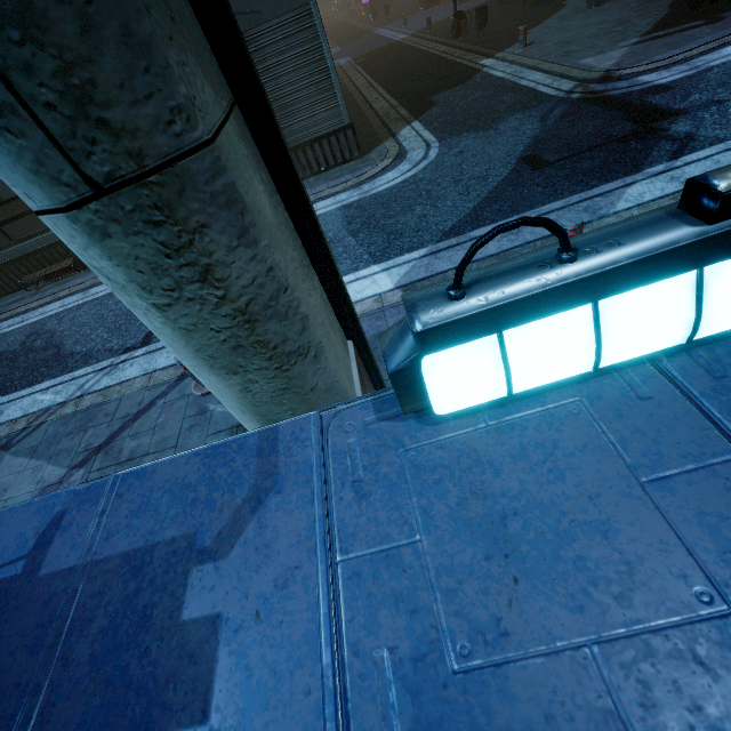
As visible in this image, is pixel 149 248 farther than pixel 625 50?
No

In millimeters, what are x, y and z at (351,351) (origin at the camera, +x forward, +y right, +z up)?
(3000, -117, 117)

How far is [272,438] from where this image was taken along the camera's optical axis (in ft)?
4.92

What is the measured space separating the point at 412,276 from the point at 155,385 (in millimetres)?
4182

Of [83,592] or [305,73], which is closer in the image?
[83,592]

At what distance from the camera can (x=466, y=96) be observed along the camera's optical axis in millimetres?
10281

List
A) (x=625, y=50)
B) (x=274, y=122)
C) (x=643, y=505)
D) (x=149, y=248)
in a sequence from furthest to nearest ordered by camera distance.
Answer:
(x=625, y=50)
(x=274, y=122)
(x=149, y=248)
(x=643, y=505)

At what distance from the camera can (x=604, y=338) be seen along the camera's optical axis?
1118 millimetres

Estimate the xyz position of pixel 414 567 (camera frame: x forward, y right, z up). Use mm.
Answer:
(1033, 137, -570)

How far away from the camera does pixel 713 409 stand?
1.07 metres

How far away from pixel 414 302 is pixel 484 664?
948 mm

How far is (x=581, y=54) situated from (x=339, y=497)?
43.7 ft

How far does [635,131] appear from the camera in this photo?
20.5 ft

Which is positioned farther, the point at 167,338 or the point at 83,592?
the point at 167,338

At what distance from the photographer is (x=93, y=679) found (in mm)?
1090

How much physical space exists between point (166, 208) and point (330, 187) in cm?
819

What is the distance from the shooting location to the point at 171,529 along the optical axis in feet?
4.44

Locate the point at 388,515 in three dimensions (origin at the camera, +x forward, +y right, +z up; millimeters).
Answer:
(1150, 74, -473)

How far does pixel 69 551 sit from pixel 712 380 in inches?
92.5

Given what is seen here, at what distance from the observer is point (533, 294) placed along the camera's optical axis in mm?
1020

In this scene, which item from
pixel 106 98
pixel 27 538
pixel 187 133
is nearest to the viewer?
pixel 106 98

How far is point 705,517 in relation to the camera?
914mm

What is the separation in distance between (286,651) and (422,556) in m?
0.44
